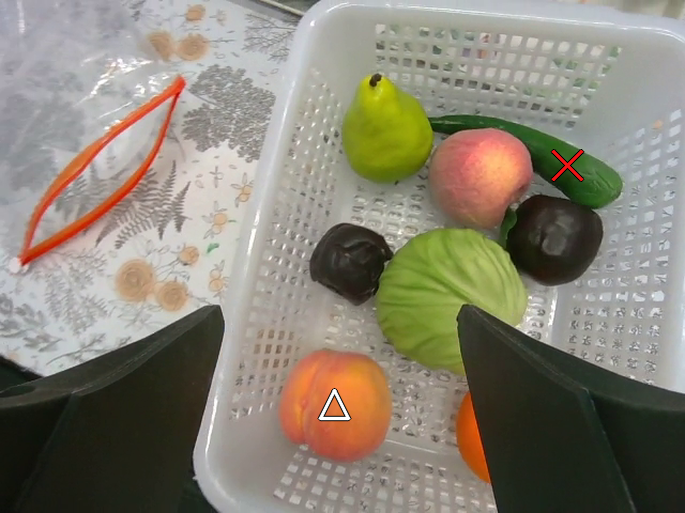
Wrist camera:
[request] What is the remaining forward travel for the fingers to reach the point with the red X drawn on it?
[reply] 160 mm
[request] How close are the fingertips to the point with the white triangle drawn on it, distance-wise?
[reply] 131 mm
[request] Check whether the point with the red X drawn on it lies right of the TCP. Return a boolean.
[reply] true
